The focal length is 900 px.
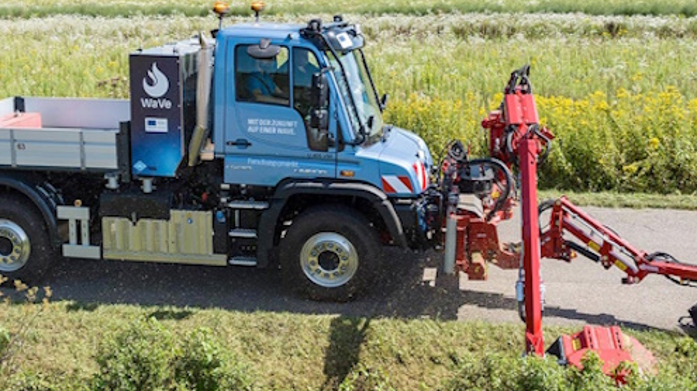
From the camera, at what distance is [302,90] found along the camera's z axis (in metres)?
9.42

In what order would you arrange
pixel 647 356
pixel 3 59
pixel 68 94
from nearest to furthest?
pixel 647 356 → pixel 68 94 → pixel 3 59

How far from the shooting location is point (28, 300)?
8.93 metres

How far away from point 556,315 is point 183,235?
4.16 m

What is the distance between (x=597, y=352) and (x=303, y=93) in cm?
393

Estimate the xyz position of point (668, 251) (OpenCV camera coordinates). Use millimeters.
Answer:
(4178, 727, 11751)

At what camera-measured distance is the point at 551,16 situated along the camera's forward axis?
106 ft

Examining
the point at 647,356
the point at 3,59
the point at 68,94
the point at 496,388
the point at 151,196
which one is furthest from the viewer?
the point at 3,59

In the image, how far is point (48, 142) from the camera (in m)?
9.74

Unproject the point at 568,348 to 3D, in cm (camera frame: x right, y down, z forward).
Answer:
(198, 138, 809)

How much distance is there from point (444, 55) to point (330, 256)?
12985mm

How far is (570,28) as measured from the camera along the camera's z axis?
29.6m

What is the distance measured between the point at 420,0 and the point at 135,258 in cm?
3856

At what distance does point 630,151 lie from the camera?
14587mm

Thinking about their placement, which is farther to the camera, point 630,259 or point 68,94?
point 68,94

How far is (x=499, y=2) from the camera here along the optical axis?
39243 mm

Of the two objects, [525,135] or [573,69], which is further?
[573,69]

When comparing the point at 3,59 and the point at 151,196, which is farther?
the point at 3,59

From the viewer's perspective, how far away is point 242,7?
130 feet

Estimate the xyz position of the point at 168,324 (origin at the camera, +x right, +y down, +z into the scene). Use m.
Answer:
(-1.85, 1.32, 9.20)

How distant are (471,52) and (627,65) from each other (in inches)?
153

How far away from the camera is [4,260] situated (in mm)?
10230

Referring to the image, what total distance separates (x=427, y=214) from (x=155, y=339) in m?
3.69
